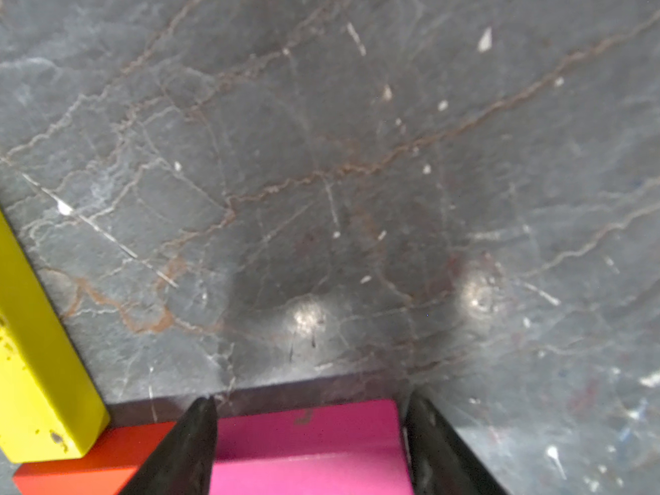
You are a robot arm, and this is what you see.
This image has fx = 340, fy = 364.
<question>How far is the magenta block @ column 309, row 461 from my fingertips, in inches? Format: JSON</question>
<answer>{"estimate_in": 0.4}</answer>
